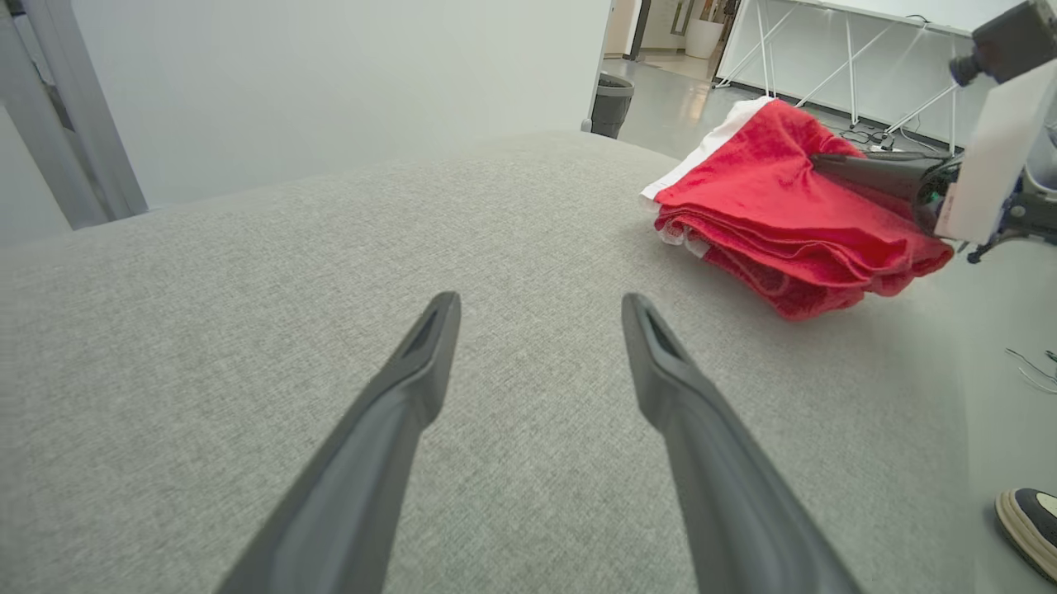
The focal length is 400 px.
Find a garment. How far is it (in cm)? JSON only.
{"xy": [820, 240], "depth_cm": 23.9}
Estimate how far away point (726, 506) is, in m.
0.06
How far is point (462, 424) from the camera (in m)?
0.16
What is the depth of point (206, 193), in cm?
52.2
